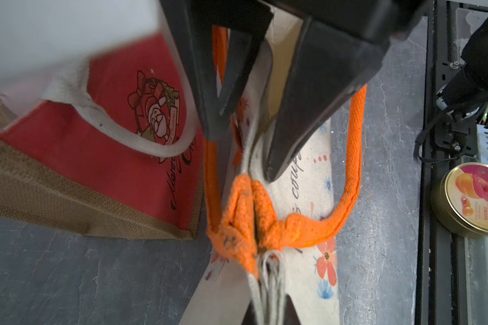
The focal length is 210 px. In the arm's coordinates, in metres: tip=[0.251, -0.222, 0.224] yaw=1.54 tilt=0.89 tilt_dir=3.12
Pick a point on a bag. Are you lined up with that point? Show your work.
Bag: at (55, 175)
Spot straight below the gripper: (271, 301)
Offset right in the image ~ -0.141 m
Offset up in the image ~ 0.069 m
Image right, in the arm's axes = (cos(yaw), sin(yaw)) = (cos(1.54), sin(1.54)) = (0.031, 1.000)
Image up, in the arm's axes = (-sin(yaw), cos(yaw)) = (-1.000, 0.031)
Move = offset right * image right + offset up * image up = -0.141 * (0.031, 1.000) + 0.069 * (-1.000, 0.031) = (-0.073, -0.139) m
New position = tip + move = (0.251, -0.222) + (-0.073, -0.139) = (0.178, -0.361) m
Distance to move = sqrt((-0.073)**2 + (-0.139)**2) = 0.157 m
Lined up (within 0.02 m)? 0.157 >= 0.02, so no
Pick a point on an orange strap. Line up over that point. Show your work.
Orange strap: at (295, 234)
Spot straight below the gripper: (271, 301)
Offset right in the image ~ 0.011 m
Offset up in the image ~ 0.026 m
Image right, in the arm's axes = (cos(yaw), sin(yaw)) = (cos(1.54), sin(1.54)) = (0.031, 1.000)
Image up, in the arm's axes = (-sin(yaw), cos(yaw)) = (-1.000, 0.031)
Move = offset right * image right + offset up * image up = 0.011 * (0.031, 1.000) + 0.026 * (-1.000, 0.031) = (-0.026, 0.012) m
New position = tip + move = (0.251, -0.222) + (-0.026, 0.012) = (0.225, -0.210) m
Distance to move = sqrt((-0.026)**2 + 0.012**2) = 0.029 m
Lined up to begin with (within 0.02 m)? 0.029 >= 0.02, so no
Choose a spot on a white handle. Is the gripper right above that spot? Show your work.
White handle: at (66, 90)
Spot straight below the gripper: (271, 301)
Offset right in the image ~ -0.121 m
Offset up in the image ~ 0.106 m
Image right, in the arm's axes = (cos(yaw), sin(yaw)) = (cos(1.54), sin(1.54)) = (0.031, 1.000)
Image up, in the arm's axes = (-sin(yaw), cos(yaw)) = (-1.000, 0.031)
Move = offset right * image right + offset up * image up = -0.121 * (0.031, 1.000) + 0.106 * (-1.000, 0.031) = (-0.110, -0.118) m
New position = tip + move = (0.251, -0.222) + (-0.110, -0.118) = (0.141, -0.340) m
Distance to move = sqrt((-0.110)**2 + (-0.118)**2) = 0.161 m
Lined up (within 0.02 m)? 0.161 >= 0.02, so no
